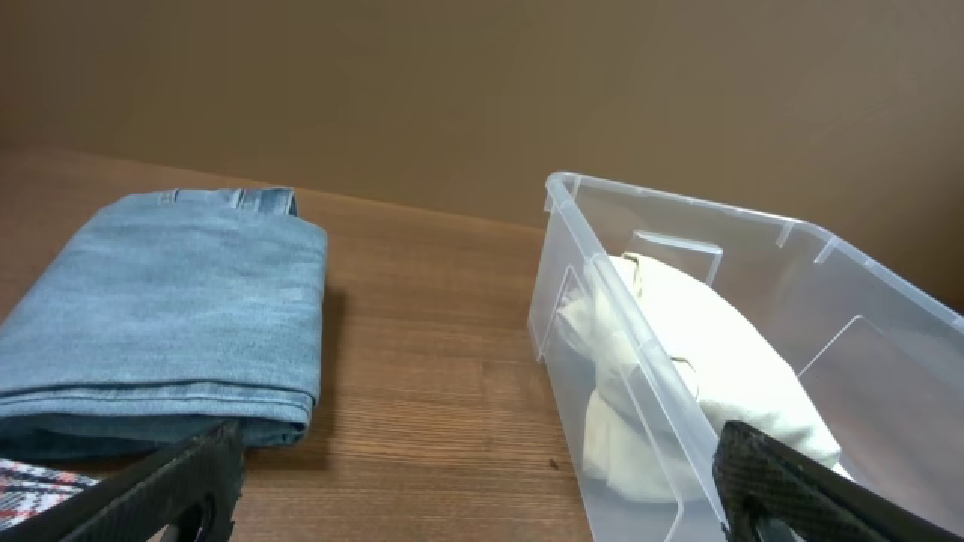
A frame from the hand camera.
Compared with the fingertips, the folded jeans at (167, 307) sits off to the side by 7.5 in left.
The axial distance from the jaws to the folded jeans at (167, 307) is 7.2 in.
